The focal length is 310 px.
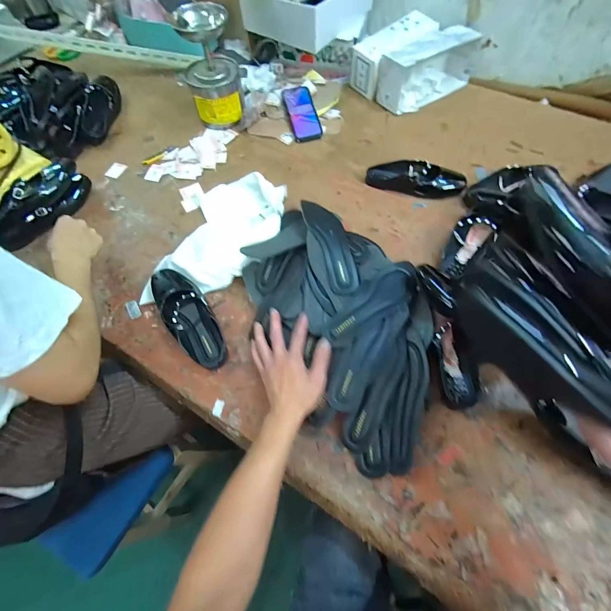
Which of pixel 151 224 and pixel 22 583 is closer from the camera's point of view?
pixel 151 224

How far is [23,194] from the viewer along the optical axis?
2.092 feet

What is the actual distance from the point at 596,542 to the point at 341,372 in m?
0.412

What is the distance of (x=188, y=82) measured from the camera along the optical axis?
2.509 feet

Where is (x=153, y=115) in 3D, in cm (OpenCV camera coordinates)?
(-43.1, -54.0, 87.6)

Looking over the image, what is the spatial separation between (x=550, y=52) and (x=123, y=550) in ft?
8.068

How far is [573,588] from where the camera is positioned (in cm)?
40.7

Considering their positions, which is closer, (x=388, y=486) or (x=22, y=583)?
(x=388, y=486)

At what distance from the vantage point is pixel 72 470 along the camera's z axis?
491mm

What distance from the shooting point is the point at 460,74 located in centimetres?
94.7

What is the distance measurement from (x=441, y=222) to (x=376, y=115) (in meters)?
0.421

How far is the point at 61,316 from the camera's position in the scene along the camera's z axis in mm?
387

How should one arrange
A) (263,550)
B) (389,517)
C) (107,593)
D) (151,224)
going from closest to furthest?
1. (263,550)
2. (389,517)
3. (151,224)
4. (107,593)

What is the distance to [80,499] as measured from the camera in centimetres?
54.4

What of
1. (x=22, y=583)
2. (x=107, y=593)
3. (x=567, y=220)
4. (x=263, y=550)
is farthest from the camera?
(x=107, y=593)

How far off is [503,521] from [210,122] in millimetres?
1031

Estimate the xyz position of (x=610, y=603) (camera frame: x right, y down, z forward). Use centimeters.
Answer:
(39.3, 38.5, 39.8)

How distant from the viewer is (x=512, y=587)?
41.0 centimetres

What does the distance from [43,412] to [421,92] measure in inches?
44.42

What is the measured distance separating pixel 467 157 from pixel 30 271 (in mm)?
935

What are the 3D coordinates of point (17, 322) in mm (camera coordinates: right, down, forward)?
(-316, 19, 339)

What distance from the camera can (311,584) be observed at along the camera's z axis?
48.0cm
